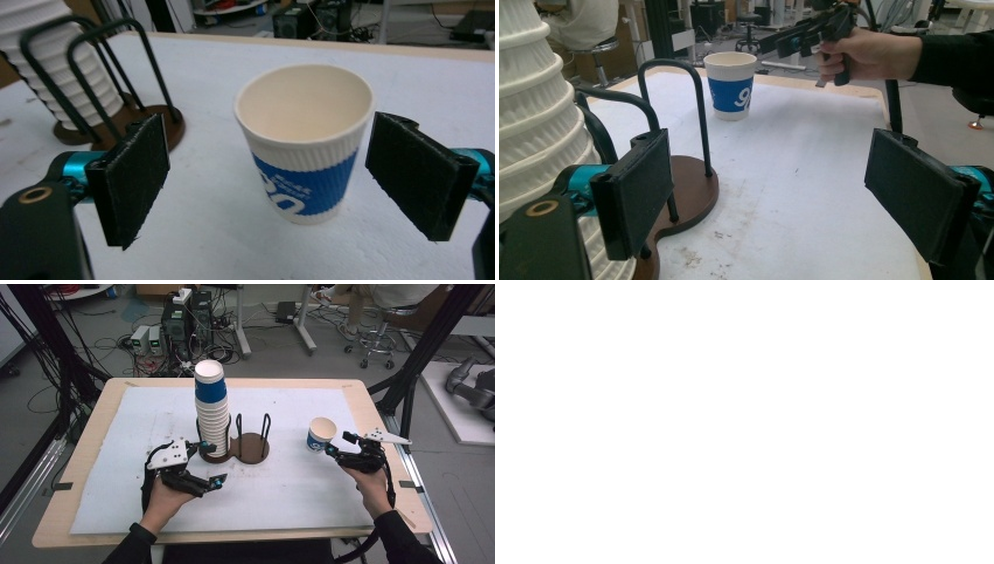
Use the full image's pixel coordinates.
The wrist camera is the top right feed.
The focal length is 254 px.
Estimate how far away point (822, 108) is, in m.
0.445
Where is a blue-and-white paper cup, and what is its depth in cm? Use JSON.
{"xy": [732, 84], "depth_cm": 37.2}
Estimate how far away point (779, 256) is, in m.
0.209
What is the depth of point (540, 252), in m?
0.048
